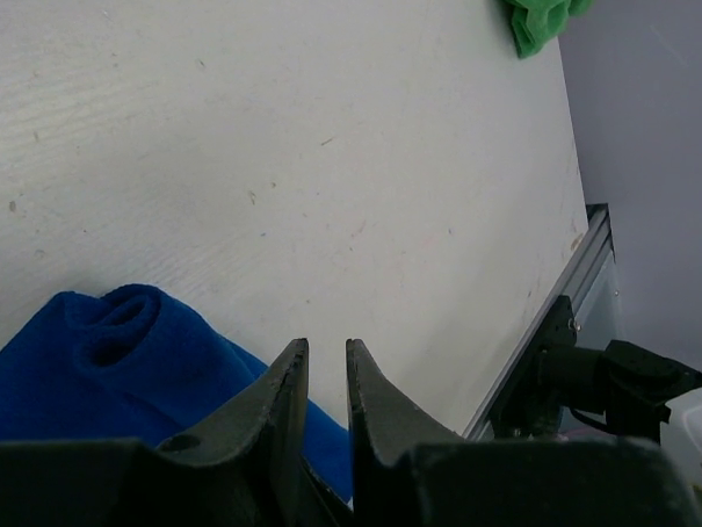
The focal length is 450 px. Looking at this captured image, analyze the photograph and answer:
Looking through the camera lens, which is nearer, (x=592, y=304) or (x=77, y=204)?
(x=77, y=204)

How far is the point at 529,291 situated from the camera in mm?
482

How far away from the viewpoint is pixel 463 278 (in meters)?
0.383

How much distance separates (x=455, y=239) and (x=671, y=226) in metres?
0.410

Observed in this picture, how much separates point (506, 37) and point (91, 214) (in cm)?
40.2

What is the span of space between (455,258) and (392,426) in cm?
30.7

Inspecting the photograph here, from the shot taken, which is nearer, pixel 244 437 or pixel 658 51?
pixel 244 437

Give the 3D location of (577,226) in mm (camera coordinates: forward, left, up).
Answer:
(580, -292, 47)

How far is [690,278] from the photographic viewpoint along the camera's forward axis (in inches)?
24.32

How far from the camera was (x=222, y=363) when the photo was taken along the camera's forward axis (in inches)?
7.28

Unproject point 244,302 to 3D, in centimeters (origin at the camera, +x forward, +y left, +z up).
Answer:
(23.1, 5.4, -2.0)

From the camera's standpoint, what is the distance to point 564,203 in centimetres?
54.7

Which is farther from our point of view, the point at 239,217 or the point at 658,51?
the point at 658,51

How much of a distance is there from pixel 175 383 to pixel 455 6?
35.1 centimetres

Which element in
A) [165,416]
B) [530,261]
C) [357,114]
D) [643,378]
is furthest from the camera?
[530,261]

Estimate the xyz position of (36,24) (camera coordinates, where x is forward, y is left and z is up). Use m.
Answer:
(0.165, 0.115, 0.087)

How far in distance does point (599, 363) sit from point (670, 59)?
353 millimetres

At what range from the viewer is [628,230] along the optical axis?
0.633m

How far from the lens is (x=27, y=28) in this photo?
16.3 cm

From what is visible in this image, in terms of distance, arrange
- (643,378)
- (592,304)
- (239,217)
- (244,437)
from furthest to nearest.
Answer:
(592,304)
(643,378)
(239,217)
(244,437)

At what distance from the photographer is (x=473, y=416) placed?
0.403 metres

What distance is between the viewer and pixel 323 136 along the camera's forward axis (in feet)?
0.872

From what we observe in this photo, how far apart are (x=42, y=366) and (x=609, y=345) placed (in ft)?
1.480
